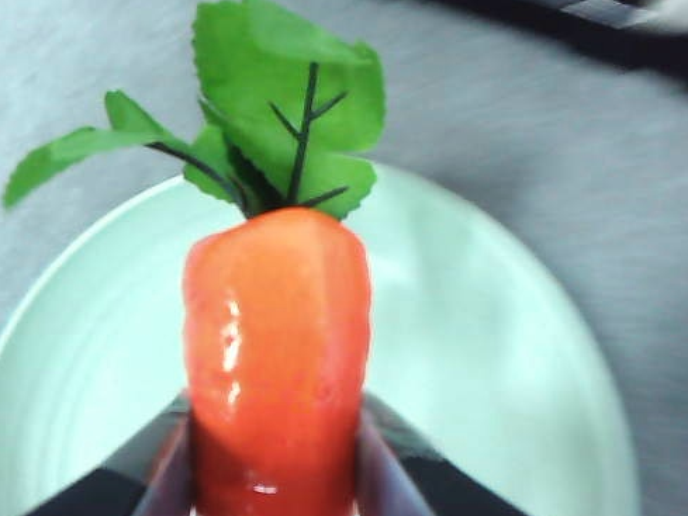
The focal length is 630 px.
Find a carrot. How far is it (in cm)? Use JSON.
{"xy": [275, 286], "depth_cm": 11.1}
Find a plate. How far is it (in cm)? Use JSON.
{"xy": [487, 359], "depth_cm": 19.5}
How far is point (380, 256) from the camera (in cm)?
21.8
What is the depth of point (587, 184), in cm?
21.1
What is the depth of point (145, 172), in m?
0.263
